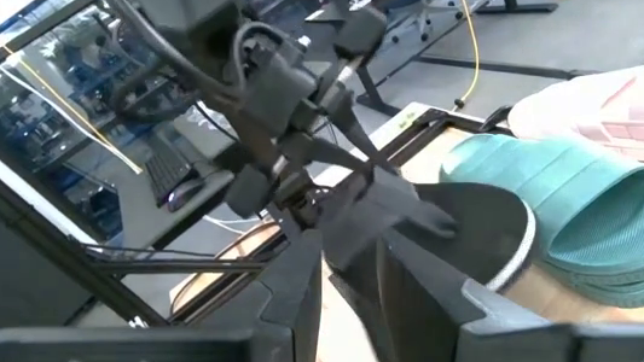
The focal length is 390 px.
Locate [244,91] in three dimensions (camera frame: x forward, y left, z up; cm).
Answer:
(28.8, 5.7, 6.6)

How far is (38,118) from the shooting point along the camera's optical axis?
3320 millimetres

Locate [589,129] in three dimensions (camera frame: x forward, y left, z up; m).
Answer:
(0.406, -0.276, 0.053)

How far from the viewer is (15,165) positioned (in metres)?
3.372

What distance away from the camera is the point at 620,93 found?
1.301 ft

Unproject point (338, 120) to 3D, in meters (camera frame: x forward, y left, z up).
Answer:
(0.324, -0.014, 0.050)

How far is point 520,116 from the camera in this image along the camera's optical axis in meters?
0.482

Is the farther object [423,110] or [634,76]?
[423,110]

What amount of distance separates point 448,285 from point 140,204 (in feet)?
4.442

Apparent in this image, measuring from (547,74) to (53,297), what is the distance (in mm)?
3592

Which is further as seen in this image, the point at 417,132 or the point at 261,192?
the point at 417,132

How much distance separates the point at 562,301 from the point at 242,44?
33.6 cm

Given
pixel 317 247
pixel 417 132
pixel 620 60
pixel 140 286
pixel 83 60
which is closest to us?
pixel 317 247

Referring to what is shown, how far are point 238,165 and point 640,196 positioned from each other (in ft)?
3.249

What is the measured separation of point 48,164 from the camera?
3.471 meters

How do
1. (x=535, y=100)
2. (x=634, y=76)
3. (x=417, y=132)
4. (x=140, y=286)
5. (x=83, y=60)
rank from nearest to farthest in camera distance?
(x=634, y=76) < (x=535, y=100) < (x=140, y=286) < (x=417, y=132) < (x=83, y=60)

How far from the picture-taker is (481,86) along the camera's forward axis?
2.580 meters

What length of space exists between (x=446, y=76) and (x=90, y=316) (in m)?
3.106

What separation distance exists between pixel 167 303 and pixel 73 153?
3289mm

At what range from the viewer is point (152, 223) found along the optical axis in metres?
1.119

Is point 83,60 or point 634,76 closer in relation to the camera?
point 634,76

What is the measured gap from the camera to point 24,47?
3.120 m

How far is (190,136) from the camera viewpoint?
125.7cm
